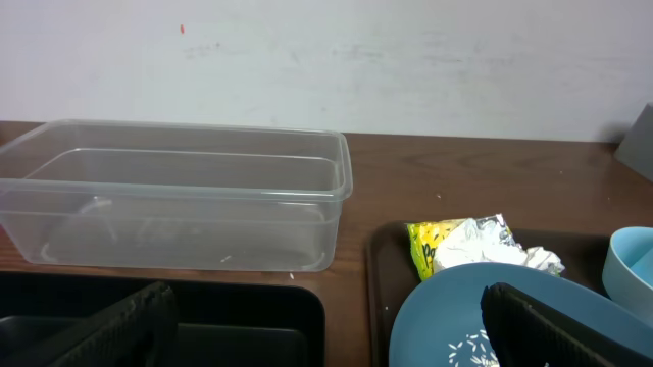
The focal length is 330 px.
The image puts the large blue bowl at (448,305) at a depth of 0.26 m.
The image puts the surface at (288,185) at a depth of 0.40 m.
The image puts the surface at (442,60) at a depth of 0.56 m.
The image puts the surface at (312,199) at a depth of 0.27 m.
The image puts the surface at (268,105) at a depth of 0.59 m.
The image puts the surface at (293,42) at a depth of 0.54 m.
